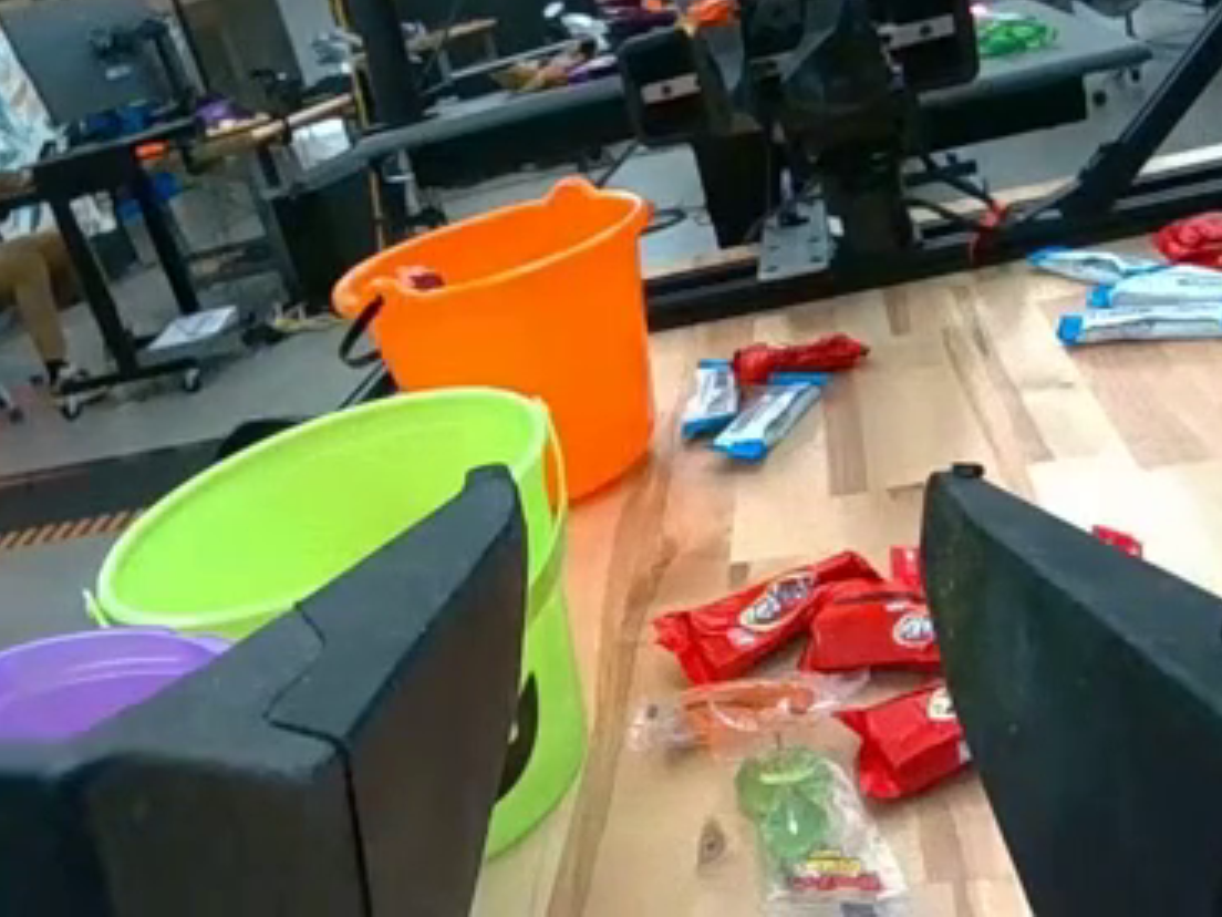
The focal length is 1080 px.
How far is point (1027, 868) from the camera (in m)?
0.08
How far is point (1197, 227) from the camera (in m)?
0.63
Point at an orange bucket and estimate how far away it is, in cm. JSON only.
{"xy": [529, 323], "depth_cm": 49.4}
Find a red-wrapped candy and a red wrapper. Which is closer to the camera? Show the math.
Red-wrapped candy: pixel (868, 622), depth ≈ 37.1 cm
Red wrapper: pixel (911, 752), depth ≈ 31.4 cm
Compare the depths: 31.4 < 37.1
Closer to the camera: red wrapper
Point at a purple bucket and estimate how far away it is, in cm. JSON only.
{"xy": [48, 686], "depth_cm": 25.0}
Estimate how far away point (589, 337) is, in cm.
51.5
